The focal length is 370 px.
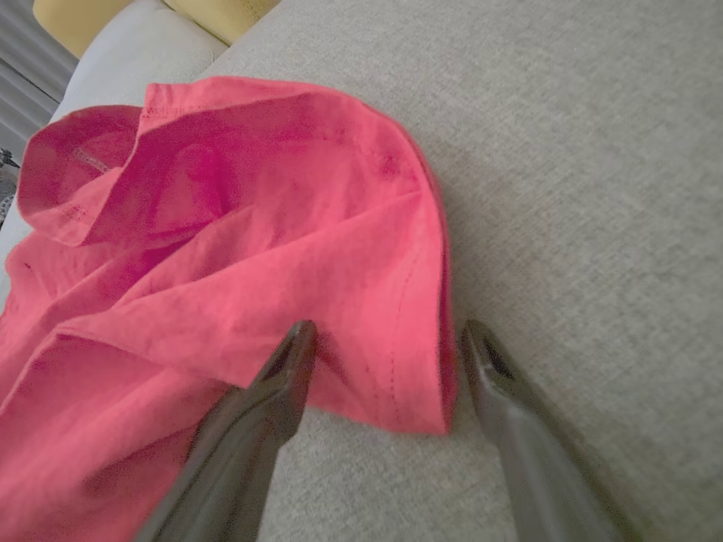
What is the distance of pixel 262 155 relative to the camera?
14.2cm

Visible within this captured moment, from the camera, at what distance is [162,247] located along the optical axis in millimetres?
154

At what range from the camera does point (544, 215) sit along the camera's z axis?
9.9 centimetres

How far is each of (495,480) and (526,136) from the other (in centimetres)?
9.6

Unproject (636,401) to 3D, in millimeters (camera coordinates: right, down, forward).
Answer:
(60, 29, 75)

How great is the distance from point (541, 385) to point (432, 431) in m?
0.028

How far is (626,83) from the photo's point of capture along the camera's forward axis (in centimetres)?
10.3

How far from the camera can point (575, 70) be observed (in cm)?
11.3

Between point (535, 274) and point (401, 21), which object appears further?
point (401, 21)

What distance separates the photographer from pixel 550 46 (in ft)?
0.402

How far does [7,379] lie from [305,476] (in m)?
0.148

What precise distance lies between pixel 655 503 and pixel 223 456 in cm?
8.7

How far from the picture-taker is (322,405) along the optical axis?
4.08 inches

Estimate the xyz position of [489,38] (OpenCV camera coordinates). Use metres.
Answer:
(0.047, -0.085, 0.139)

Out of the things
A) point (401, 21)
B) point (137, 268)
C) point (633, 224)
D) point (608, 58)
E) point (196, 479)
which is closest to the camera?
point (196, 479)

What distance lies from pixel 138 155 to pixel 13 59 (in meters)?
3.765

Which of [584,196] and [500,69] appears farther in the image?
[500,69]

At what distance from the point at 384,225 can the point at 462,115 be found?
5.1 centimetres

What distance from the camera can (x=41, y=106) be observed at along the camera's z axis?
2912 mm

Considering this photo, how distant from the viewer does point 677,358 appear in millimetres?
75

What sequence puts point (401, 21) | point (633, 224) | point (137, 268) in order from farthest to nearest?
point (401, 21) → point (137, 268) → point (633, 224)

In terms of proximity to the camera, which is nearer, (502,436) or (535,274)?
(502,436)

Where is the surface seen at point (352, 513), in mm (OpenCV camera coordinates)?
(-2, 62, 91)
